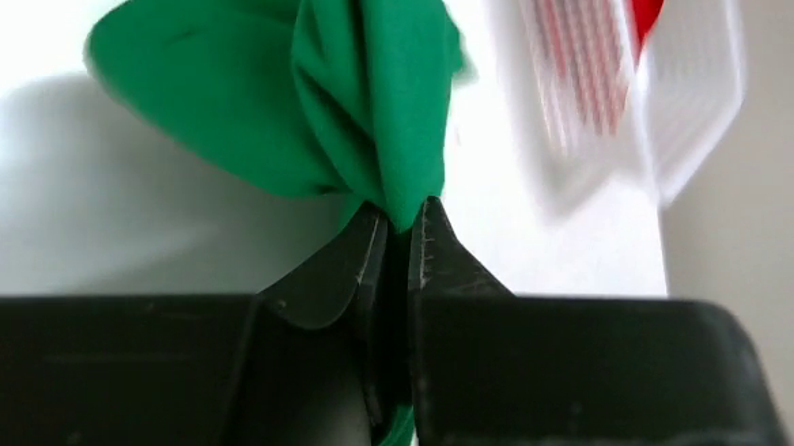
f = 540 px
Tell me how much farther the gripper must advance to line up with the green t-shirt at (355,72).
3.1cm.
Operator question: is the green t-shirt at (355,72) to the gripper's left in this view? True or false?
True.
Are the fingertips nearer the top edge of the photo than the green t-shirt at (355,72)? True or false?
False.
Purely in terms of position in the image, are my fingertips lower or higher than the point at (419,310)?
Higher.
